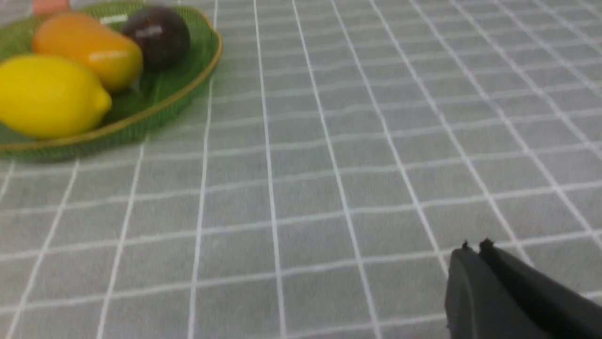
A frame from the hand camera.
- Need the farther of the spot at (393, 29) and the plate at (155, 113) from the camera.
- The spot at (393, 29)
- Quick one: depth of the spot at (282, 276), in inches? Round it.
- Approximately 10 inches
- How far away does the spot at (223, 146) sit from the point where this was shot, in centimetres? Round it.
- Approximately 33 centimetres
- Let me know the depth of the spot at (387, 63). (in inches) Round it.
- Approximately 16 inches
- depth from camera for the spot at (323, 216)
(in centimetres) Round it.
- Approximately 28 centimetres
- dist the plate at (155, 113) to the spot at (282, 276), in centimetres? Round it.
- Approximately 16 centimetres
